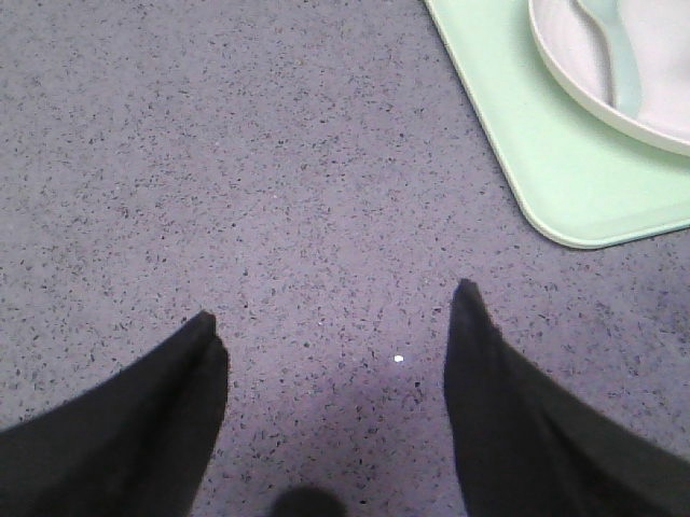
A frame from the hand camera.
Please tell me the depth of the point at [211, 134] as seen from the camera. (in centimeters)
34.6 cm from the camera.
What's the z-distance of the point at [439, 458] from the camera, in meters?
About 0.248 m from the camera.
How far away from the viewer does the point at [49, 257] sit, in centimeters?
Estimated at 30.4 cm.
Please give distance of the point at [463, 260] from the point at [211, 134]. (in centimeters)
Looks like 18.0 cm.
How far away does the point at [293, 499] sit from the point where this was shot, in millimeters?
I'd estimate 241 mm.
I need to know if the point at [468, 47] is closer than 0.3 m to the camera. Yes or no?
No.
